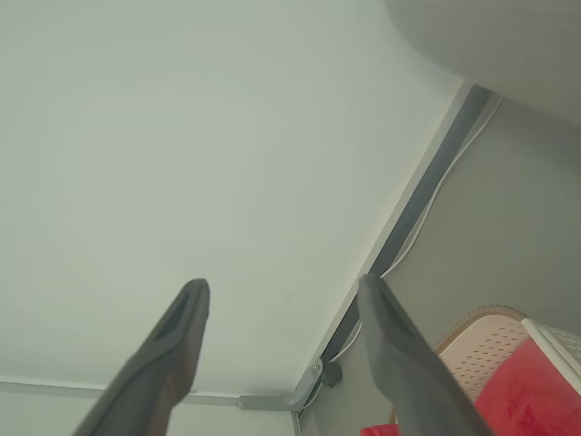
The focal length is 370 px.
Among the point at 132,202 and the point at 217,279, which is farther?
the point at 217,279

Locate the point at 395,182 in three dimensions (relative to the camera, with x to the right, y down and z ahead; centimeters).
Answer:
(21.6, -7.3, 78.9)

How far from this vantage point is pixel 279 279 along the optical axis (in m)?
0.835

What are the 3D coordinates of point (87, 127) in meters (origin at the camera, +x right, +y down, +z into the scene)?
(-0.335, -0.148, 0.608)

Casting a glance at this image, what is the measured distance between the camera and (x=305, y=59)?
0.643m

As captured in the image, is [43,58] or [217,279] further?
[217,279]

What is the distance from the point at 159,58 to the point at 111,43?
69mm

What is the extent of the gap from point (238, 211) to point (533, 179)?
505mm

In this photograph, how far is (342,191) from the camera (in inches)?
30.34

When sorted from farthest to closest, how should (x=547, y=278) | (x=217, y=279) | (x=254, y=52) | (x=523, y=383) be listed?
1. (x=217, y=279)
2. (x=254, y=52)
3. (x=547, y=278)
4. (x=523, y=383)

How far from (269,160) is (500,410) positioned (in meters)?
0.529

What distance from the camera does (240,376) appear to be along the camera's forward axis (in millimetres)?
948

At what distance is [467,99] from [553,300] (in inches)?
16.01

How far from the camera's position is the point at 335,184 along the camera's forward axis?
759 mm

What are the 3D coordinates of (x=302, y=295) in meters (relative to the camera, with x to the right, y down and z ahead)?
(0.025, 0.185, 0.870)

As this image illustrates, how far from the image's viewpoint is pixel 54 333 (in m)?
0.765

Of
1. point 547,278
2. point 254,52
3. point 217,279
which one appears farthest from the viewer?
point 217,279

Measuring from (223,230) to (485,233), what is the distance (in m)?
0.483

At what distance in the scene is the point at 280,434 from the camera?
1023 mm

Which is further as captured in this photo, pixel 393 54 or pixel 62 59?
pixel 393 54

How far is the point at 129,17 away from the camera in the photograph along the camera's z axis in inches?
21.90

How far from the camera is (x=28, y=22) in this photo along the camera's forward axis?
1.731 feet

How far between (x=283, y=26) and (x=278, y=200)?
0.299 m
